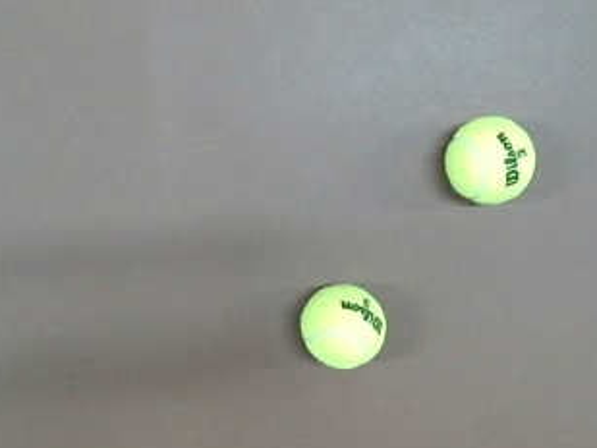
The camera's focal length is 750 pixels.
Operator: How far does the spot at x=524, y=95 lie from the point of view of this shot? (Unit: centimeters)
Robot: Estimated at 61.5 cm.
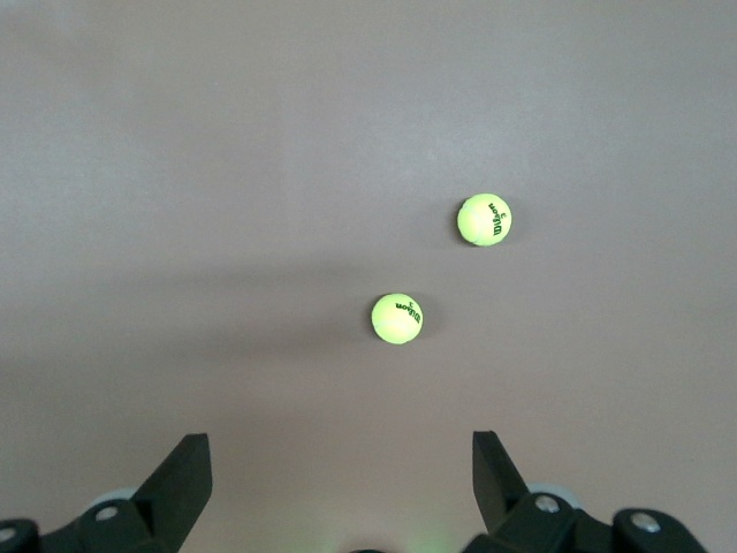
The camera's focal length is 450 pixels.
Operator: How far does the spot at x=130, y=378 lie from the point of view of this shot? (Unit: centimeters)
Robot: Estimated at 66.9 cm.
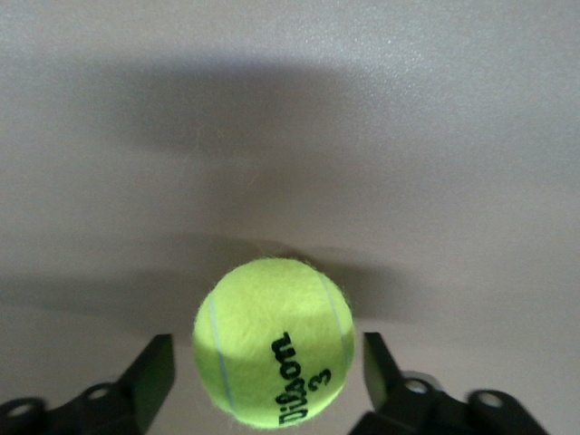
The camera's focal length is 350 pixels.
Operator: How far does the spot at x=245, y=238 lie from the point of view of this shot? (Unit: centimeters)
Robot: Estimated at 17.0 cm.
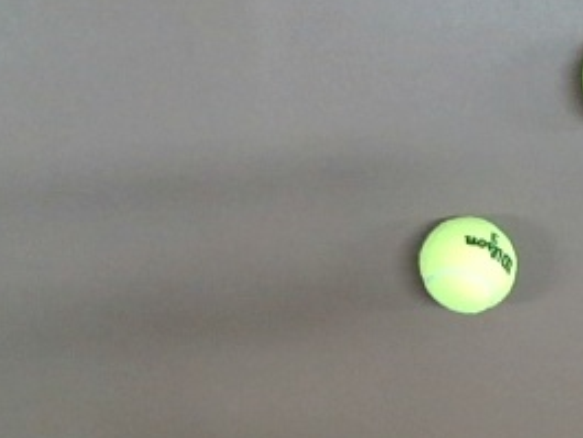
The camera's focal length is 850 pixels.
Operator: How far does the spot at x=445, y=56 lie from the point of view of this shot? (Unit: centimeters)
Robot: Estimated at 60.6 cm.
